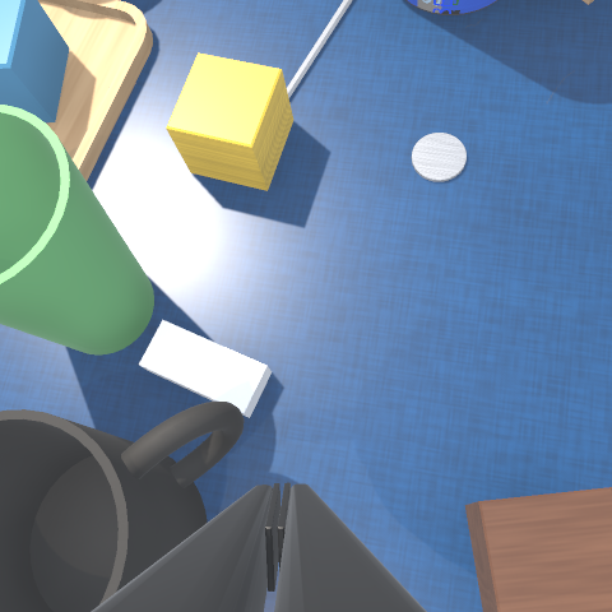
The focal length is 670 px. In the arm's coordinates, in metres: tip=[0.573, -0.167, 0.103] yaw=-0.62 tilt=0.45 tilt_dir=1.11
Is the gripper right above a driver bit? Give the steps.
Driver bit: at (318, 47)
Where the gripper would land: (338, 519)
Offset right in the image: about -0.003 m
Offset up in the image: about 0.229 m
Image right, in the arm's axes = (cos(yaw), sin(yaw)) = (cos(-0.62), sin(-0.62)) = (0.814, -0.581)
Image up, in the arm's axes = (-sin(yaw), cos(yaw)) = (0.581, 0.814)
Move = offset right * image right + offset up * image up = -0.003 * (0.814, -0.581) + 0.229 * (0.581, 0.814) = (0.131, 0.188) m
Goal = tip + move = (0.573, -0.167) + (0.131, 0.188) = (0.704, 0.021) m
Distance to move = sqrt(0.131^2 + 0.188^2) = 0.229 m
Lined up (within 0.02 m)? 0.229 >= 0.02, so no
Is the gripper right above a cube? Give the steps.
Cube: at (552, 553)
Where the gripper would land: (338, 519)
Offset right in the image: about 0.073 m
Offset up in the image: about -0.012 m
Image right, in the arm's axes = (cos(yaw), sin(yaw)) = (cos(-0.62), sin(-0.62)) = (0.814, -0.581)
Image up, in the arm's axes = (-sin(yaw), cos(yaw)) = (0.581, 0.814)
Move = offset right * image right + offset up * image up = 0.073 * (0.814, -0.581) + (-0.012) * (0.581, 0.814) = (0.052, -0.052) m
Goal = tip + move = (0.573, -0.167) + (0.052, -0.052) = (0.625, -0.219) m
Distance to move = sqrt(0.052^2 + (-0.052)^2) = 0.074 m
Lined up (within 0.02 m)? 0.074 >= 0.02, so no
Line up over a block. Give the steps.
Block: at (205, 367)
Where the gripper would land: (338, 519)
Offset right in the image: about -0.054 m
Offset up in the image: about 0.062 m
Image right, in the arm's axes = (cos(yaw), sin(yaw)) = (cos(-0.62), sin(-0.62)) = (0.814, -0.581)
Image up, in the arm's axes = (-sin(yaw), cos(yaw)) = (0.581, 0.814)
Move = offset right * image right + offset up * image up = -0.054 * (0.814, -0.581) + 0.062 * (0.581, 0.814) = (-0.008, 0.082) m
Goal = tip + move = (0.573, -0.167) + (-0.008, 0.082) = (0.565, -0.085) m
Distance to move = sqrt((-0.008)^2 + 0.082^2) = 0.082 m
Lined up before the move (within 0.02 m)? 0.082 >= 0.02, so no
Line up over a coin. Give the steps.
Coin: at (439, 157)
Where the gripper would land: (338, 519)
Offset right in the image: about 0.053 m
Offset up in the image: about 0.162 m
Image right, in the arm's axes = (cos(yaw), sin(yaw)) = (cos(-0.62), sin(-0.62)) = (0.814, -0.581)
Image up, in the arm's axes = (-sin(yaw), cos(yaw)) = (0.581, 0.814)
Move = offset right * image right + offset up * image up = 0.053 * (0.814, -0.581) + 0.162 * (0.581, 0.814) = (0.137, 0.101) m
Goal = tip + move = (0.573, -0.167) + (0.137, 0.101) = (0.710, -0.066) m
Distance to move = sqrt(0.137^2 + 0.101^2) = 0.170 m
Lined up before the move (within 0.02 m)? 0.170 >= 0.02, so no
